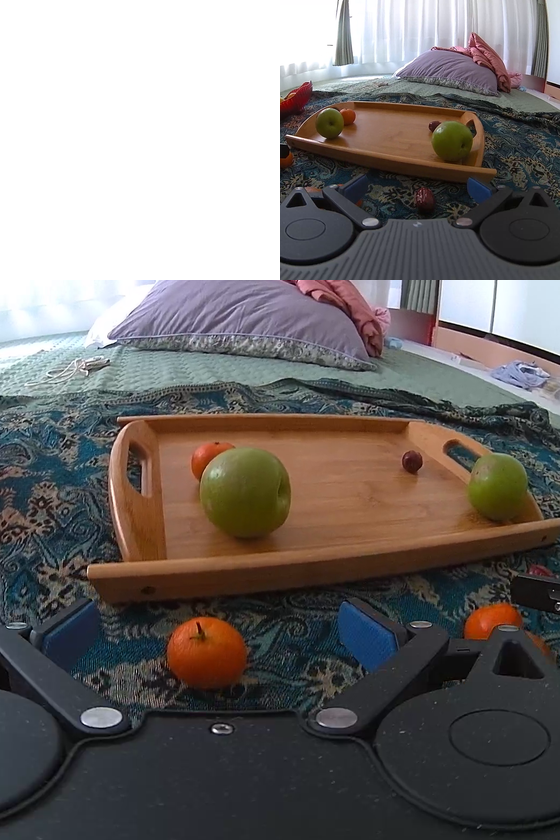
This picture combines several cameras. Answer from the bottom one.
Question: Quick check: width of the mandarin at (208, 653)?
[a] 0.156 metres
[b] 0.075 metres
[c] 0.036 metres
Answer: c

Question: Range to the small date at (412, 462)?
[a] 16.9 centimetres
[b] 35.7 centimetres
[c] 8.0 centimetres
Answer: b

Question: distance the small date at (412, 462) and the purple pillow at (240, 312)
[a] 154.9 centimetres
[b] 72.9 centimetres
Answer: b

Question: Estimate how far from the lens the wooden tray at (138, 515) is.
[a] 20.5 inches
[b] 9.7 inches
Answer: b

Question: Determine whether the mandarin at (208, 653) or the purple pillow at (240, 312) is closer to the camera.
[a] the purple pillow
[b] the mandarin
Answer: b

